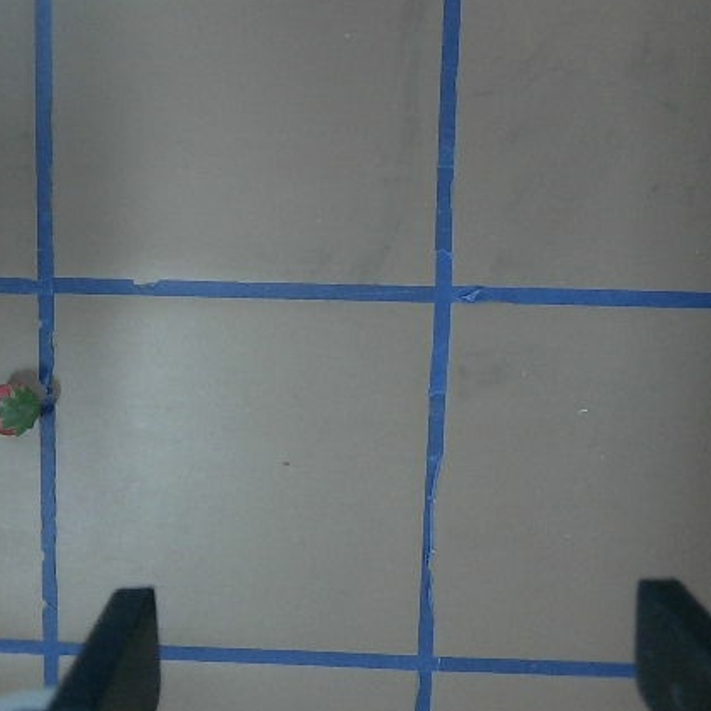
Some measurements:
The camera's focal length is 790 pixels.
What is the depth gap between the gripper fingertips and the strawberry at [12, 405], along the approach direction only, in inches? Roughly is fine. Approximately 12in.
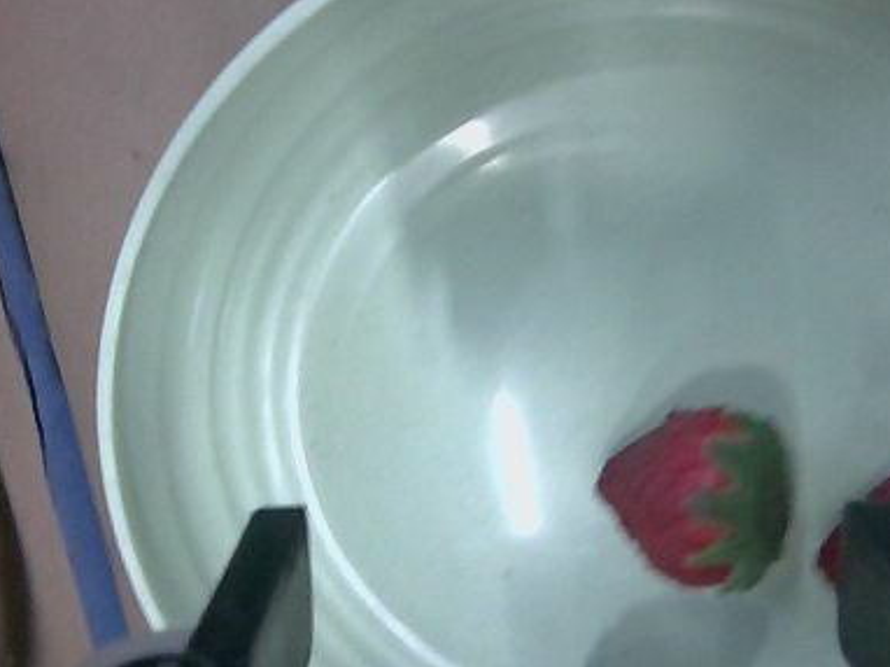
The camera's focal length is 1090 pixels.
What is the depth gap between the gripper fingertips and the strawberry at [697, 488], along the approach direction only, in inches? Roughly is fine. Approximately 1in.
